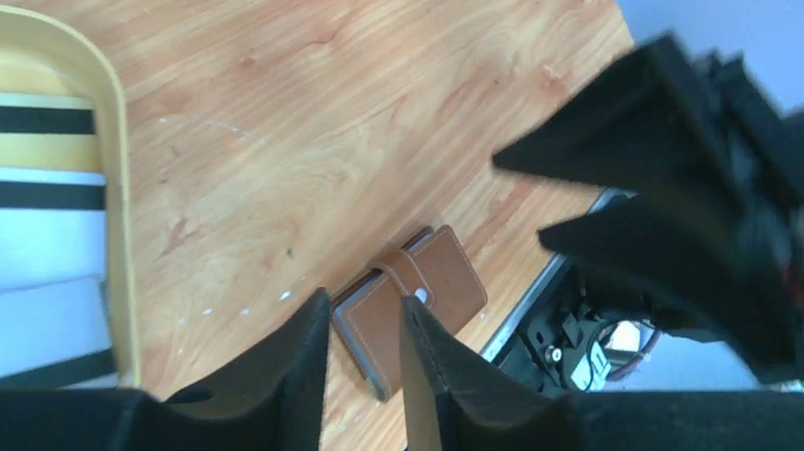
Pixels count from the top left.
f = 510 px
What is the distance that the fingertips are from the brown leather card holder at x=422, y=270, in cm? 18.8 cm
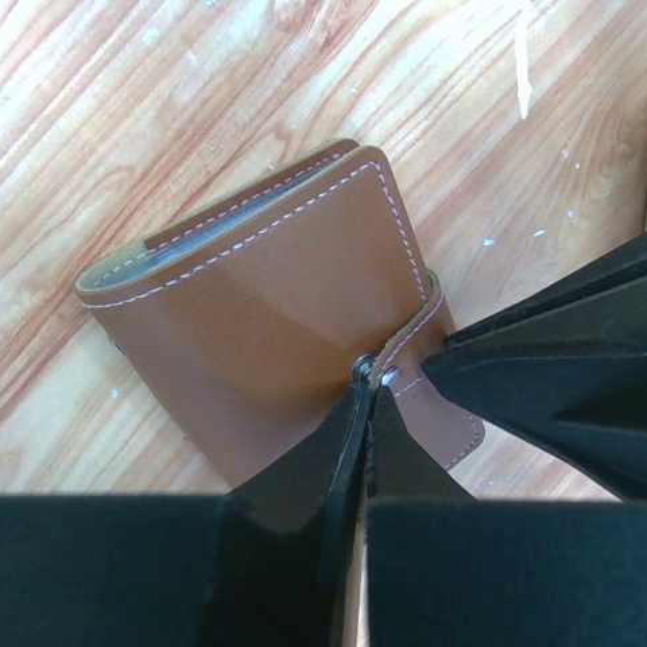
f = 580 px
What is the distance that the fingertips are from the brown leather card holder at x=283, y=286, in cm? 3.8 cm
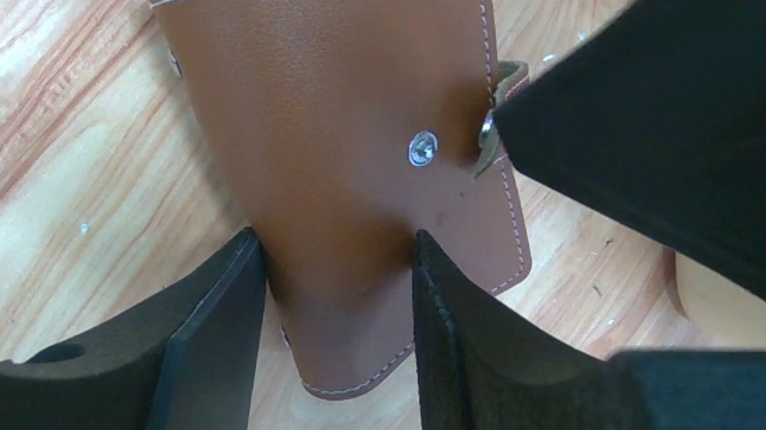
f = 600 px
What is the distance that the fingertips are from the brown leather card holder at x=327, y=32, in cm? 5.5 cm
